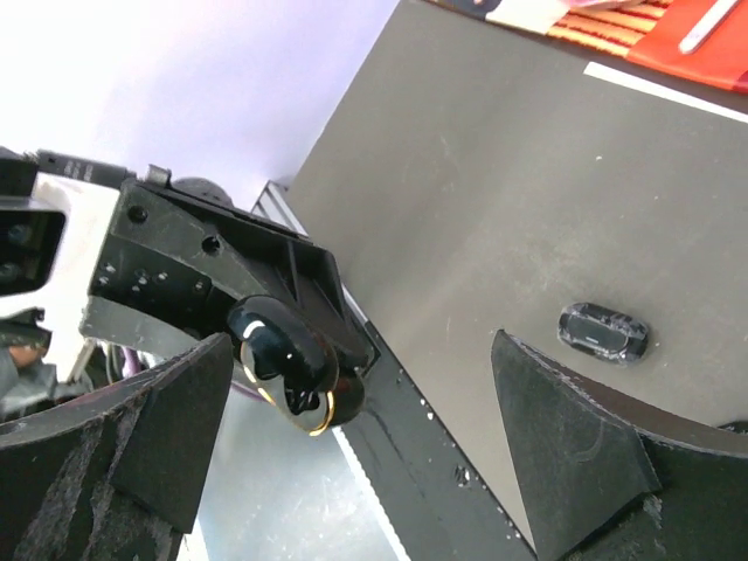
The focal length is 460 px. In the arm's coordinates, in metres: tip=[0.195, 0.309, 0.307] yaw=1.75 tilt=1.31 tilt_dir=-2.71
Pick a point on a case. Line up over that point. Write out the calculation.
Case: at (292, 362)
Where the gripper would land: (619, 402)
Error right in the image ≈ -0.021 m
Error up in the image ≈ -0.005 m (measured parallel to the ground, though from here the point appears above the landing spot)
Image right, in the arm's axes = (cos(yaw), sin(yaw)) = (cos(1.75), sin(1.75)) = (-0.178, 0.984)
Image up, in the arm's axes = (-sin(yaw), cos(yaw)) = (-0.984, -0.178)
Move = error right × image right + error up × image up = -0.021 × (-0.178, 0.984) + (-0.005) × (-0.984, -0.178) = (0.009, -0.020) m
Goal = tip + move = (0.195, 0.309) + (0.009, -0.020) = (0.204, 0.289) m
Distance to move = √(0.009² + (-0.020)²) = 0.022 m
Lined up before moving (within 0.02 m)? 0.022 ≥ 0.02, so no
